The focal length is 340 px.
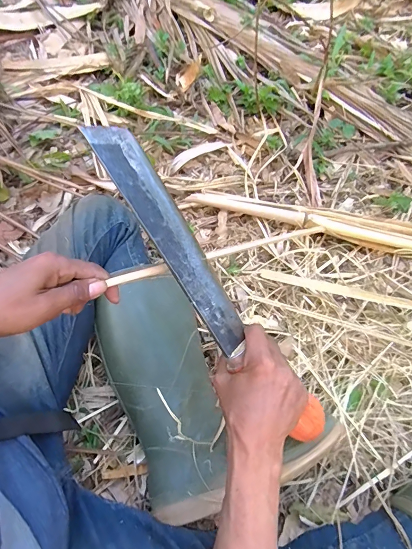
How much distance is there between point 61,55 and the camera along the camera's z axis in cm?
87.7

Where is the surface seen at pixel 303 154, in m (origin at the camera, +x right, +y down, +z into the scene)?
(0.206, -0.253, 0.723)

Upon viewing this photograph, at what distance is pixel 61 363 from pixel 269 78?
0.801m

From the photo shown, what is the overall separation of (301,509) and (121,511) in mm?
228

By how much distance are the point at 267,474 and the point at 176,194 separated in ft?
1.686

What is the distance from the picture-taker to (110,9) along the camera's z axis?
1032 millimetres

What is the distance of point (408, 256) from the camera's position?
0.646 meters

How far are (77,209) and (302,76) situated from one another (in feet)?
2.143

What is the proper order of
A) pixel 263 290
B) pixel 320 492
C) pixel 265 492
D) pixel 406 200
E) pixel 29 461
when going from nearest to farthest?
pixel 265 492, pixel 29 461, pixel 320 492, pixel 263 290, pixel 406 200

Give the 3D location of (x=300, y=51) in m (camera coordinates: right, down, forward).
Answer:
(0.266, -0.626, 0.964)

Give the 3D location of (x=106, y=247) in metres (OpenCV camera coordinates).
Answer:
(-0.145, -0.040, 0.501)

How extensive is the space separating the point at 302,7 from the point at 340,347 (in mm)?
1150

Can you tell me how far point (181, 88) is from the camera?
82.3 centimetres

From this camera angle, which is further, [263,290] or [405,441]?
[263,290]

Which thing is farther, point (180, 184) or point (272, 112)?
point (272, 112)

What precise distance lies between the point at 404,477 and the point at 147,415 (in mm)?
355

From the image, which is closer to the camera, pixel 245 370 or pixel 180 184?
pixel 245 370

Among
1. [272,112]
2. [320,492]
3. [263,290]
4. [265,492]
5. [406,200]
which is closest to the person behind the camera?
[265,492]

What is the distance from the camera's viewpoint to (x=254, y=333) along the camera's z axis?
34.4cm

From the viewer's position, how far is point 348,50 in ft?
3.201

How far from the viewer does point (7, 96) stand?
735 mm

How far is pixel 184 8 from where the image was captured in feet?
3.286

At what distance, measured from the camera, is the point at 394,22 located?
3.659 ft
